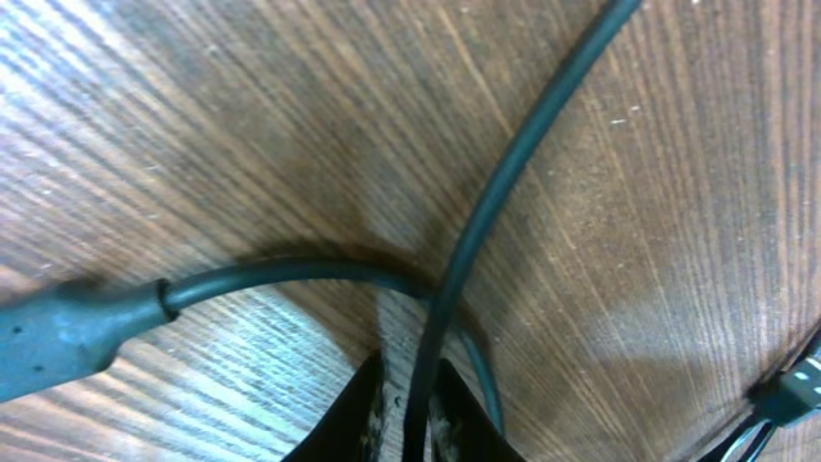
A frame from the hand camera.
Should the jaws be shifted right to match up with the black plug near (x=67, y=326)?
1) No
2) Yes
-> 1) No
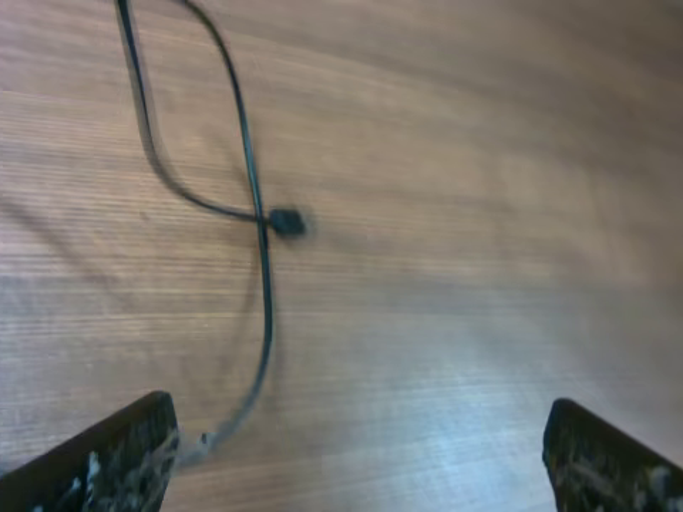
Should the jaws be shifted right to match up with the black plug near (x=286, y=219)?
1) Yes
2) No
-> 2) No
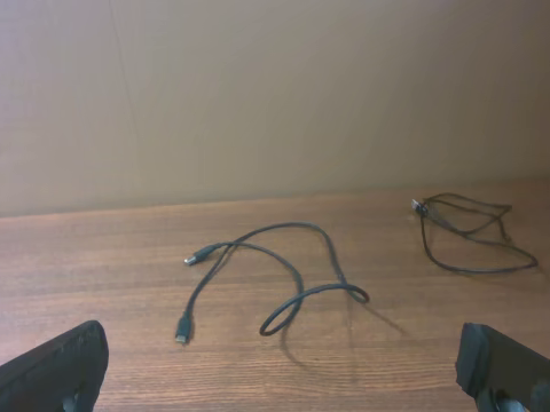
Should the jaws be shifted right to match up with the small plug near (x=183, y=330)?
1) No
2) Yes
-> 1) No
